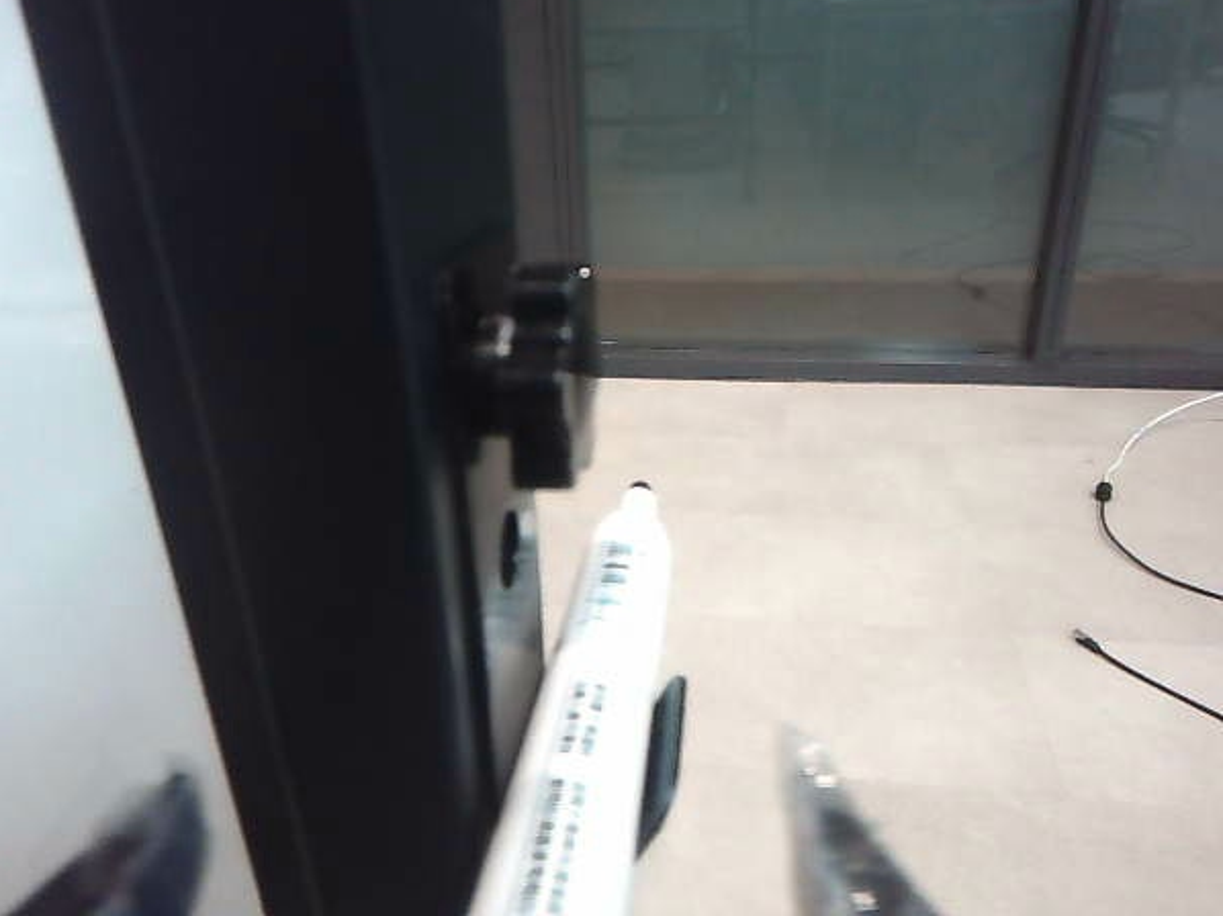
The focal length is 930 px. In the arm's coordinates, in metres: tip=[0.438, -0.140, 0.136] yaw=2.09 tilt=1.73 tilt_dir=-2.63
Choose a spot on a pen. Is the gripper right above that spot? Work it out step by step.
Pen: pixel (590, 724)
Going straight down, the gripper lands at: (493, 784)
Error right in the picture ≈ 0.010 m
Error up in the picture ≈ 0.012 m
Picture right, in the arm's axes = (cos(yaw), sin(yaw)) = (cos(2.09), sin(2.09)) = (-0.496, 0.868)
Picture up, in the arm's axes = (-sin(yaw), cos(yaw)) = (-0.868, -0.496)
Move = error right × picture right + error up × picture up = 0.010 × (-0.496, 0.868) + 0.012 × (-0.868, -0.496) = (-0.015, 0.003) m
Goal = tip + move = (0.438, -0.140) + (-0.015, 0.003) = (0.423, -0.137) m
Distance to move = √((-0.015)² + 0.003²) = 0.015 m
Lined up (within 0.02 m)? 0.015 < 0.02, so yes
